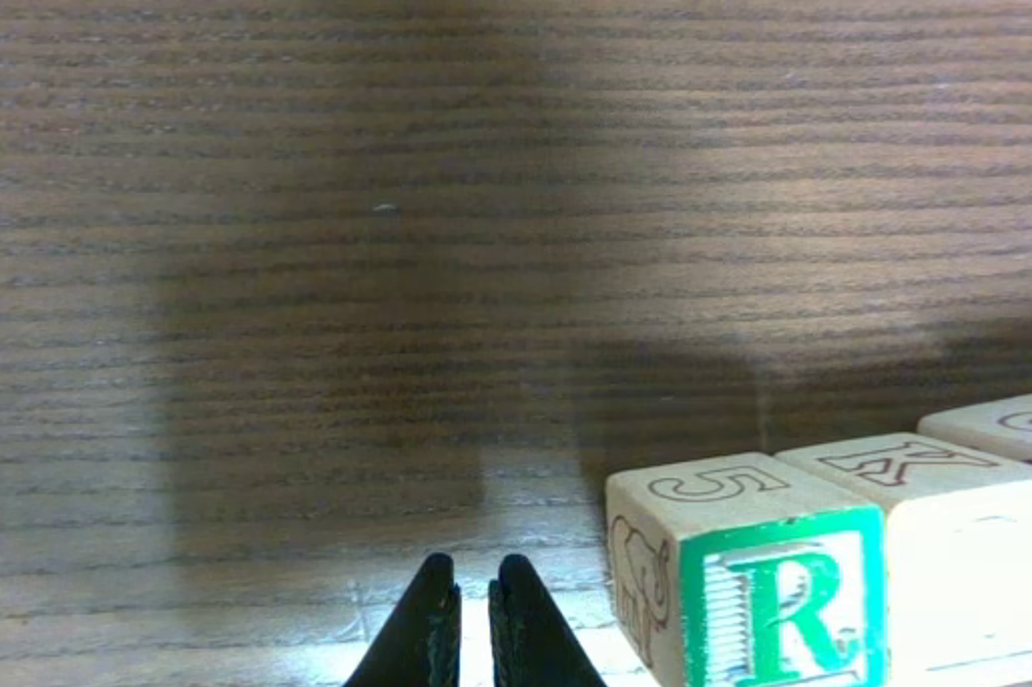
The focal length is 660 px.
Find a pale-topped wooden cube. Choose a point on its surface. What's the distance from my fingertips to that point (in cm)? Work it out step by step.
Where the fingertips would meet: pixel (463, 593), depth ≈ 9.5 cm
Pale-topped wooden cube: pixel (743, 543), depth ≈ 8.6 cm
Forward = object depth - fingertip depth = 8.6 - 9.5 = -0.9 cm
Right of the fingertips ≈ 3.7 cm
Down from the fingertips ≈ -1.0 cm
Straight-line distance = sqrt(forward^2 + right^2 + down^2) = sqrt((-0.9)^2 + 3.7^2 + (-1.0)^2) = 3.9 cm
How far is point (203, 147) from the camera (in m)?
0.101
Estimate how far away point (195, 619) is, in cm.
10.8
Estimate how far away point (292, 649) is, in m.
0.110
